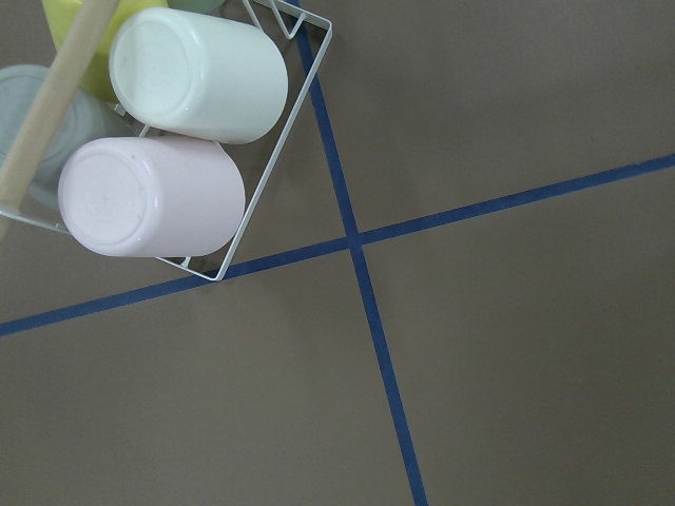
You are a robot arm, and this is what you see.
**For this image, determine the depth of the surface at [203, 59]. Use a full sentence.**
The range from the camera to the surface at [203, 59] is 240 mm.

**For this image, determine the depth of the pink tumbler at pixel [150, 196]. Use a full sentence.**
The range from the camera to the pink tumbler at pixel [150, 196] is 234 mm.

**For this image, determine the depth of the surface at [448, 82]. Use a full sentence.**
The range from the camera to the surface at [448, 82] is 400 mm.

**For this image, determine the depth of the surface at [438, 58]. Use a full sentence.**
The range from the camera to the surface at [438, 58] is 402 mm.

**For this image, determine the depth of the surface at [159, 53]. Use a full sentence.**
The range from the camera to the surface at [159, 53] is 240 mm.

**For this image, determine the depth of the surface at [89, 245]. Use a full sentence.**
The range from the camera to the surface at [89, 245] is 242 mm.

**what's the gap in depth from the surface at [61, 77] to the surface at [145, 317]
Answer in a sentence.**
The distance from the camera to the surface at [145, 317] minus the distance to the surface at [61, 77] comes out to 165 mm.

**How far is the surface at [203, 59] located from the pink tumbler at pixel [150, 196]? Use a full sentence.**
The straight-line distance between the surface at [203, 59] and the pink tumbler at pixel [150, 196] is 72 mm.

